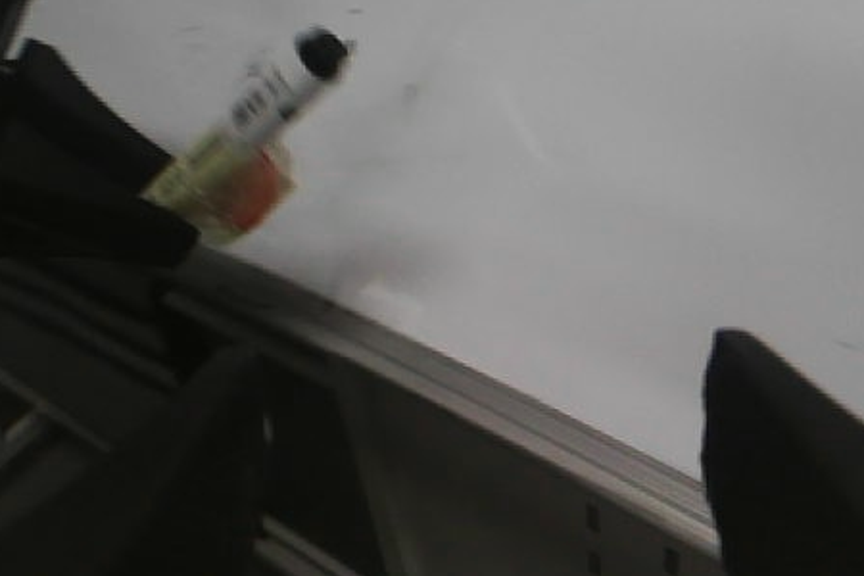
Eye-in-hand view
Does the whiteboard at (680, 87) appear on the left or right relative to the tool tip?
Right.
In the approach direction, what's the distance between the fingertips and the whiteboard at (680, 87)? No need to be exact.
About 22cm.
